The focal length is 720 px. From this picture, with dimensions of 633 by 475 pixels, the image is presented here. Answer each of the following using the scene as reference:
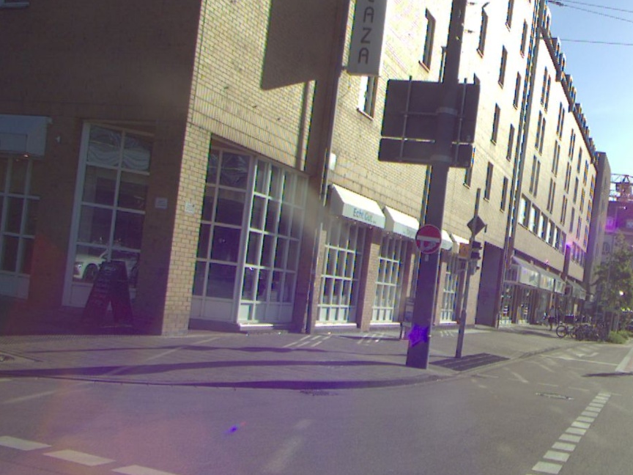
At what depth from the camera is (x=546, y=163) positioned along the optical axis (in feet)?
162

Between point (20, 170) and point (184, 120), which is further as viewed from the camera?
point (20, 170)

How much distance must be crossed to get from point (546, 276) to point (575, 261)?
2462 cm

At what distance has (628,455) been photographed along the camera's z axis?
7.78 meters

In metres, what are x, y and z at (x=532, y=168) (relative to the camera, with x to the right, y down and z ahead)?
(13.93, -4.43, 45.59)

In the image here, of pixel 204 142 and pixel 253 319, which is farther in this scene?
pixel 253 319

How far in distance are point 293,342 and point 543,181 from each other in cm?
3718

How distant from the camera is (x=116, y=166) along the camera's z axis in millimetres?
16339

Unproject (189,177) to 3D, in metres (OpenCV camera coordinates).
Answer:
(-2.28, -1.05, 14.53)

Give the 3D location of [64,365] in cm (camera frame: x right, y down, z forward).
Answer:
(-331, 169, 1060)

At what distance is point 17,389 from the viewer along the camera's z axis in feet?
28.5

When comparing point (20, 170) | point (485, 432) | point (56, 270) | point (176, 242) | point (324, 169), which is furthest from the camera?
point (324, 169)

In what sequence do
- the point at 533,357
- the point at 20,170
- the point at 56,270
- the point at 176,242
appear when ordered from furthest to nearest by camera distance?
the point at 533,357 → the point at 20,170 → the point at 56,270 → the point at 176,242

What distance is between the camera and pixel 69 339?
12.6m

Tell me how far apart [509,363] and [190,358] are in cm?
1110

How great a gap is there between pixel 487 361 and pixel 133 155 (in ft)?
33.9

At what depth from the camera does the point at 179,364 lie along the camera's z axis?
11.4 m

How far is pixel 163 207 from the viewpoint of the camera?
1451cm

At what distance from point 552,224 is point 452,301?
27.2 meters

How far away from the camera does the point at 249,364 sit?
1211 centimetres

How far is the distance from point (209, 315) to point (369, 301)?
7229 mm

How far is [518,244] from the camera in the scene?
43.2m

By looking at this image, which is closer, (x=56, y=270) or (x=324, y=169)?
(x=56, y=270)
